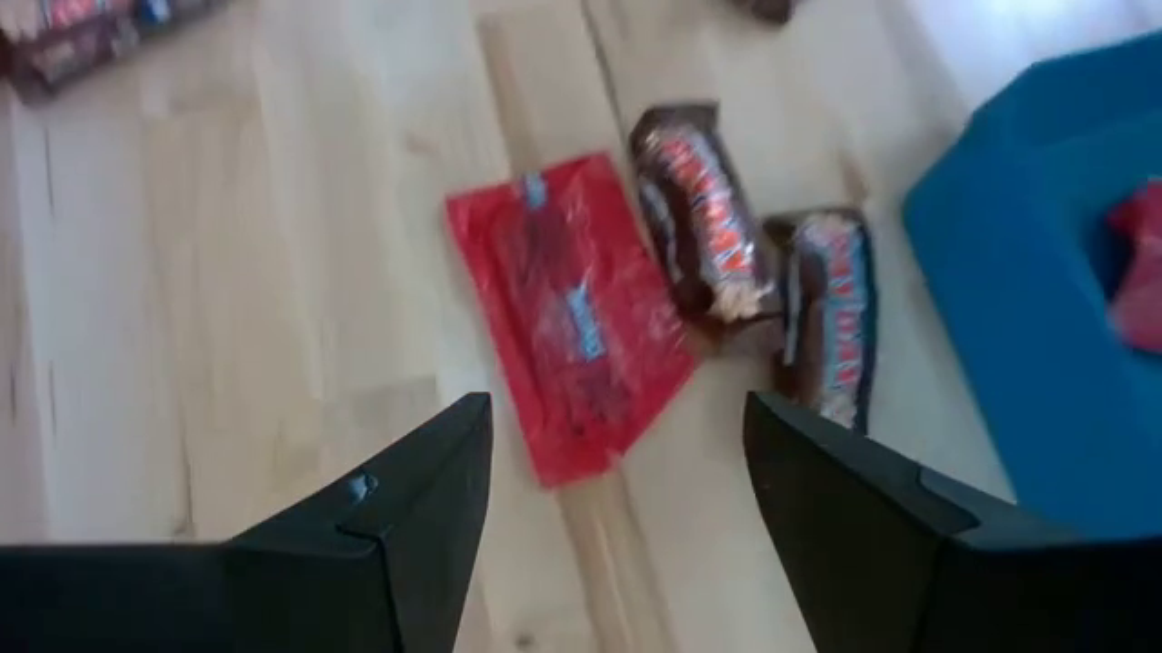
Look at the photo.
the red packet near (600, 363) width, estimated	6.2 cm
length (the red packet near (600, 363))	10.3 cm
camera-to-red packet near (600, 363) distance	20.1 cm
